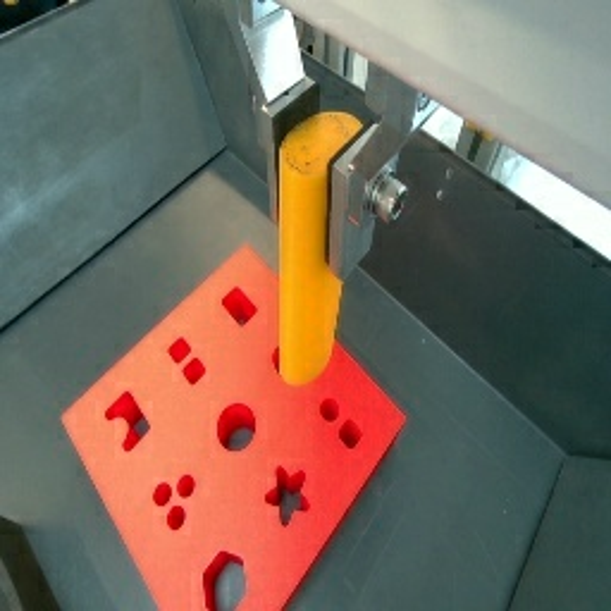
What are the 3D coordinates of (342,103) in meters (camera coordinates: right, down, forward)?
(0.050, -0.173, 0.425)

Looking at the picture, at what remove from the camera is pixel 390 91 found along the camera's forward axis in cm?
10.1

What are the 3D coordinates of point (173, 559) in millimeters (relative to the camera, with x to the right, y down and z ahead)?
(-100, 153, 295)

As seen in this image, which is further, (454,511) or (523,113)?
(454,511)

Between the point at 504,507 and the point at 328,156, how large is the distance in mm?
360

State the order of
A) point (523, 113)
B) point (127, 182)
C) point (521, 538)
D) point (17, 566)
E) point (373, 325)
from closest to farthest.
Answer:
1. point (523, 113)
2. point (17, 566)
3. point (521, 538)
4. point (373, 325)
5. point (127, 182)

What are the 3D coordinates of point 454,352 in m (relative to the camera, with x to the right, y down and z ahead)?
(0.183, 0.041, 0.436)

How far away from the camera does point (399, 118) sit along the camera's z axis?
0.335ft

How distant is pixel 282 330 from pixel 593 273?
286 mm

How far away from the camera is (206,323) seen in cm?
38.9

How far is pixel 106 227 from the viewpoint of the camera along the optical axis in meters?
0.494

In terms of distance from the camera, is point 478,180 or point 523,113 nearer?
point 523,113

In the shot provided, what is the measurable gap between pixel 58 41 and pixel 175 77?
14.4cm

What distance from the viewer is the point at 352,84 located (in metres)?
0.410

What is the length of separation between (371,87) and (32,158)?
49.2cm

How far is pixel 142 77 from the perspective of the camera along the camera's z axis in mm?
515

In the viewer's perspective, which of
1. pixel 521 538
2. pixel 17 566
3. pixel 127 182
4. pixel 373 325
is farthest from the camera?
pixel 127 182

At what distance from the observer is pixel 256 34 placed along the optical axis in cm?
11.8

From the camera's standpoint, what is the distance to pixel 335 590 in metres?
0.332

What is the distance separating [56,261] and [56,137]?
116 millimetres

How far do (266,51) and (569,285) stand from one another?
32.7 cm

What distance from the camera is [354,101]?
41.5 cm

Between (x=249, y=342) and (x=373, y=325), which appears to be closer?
(x=249, y=342)
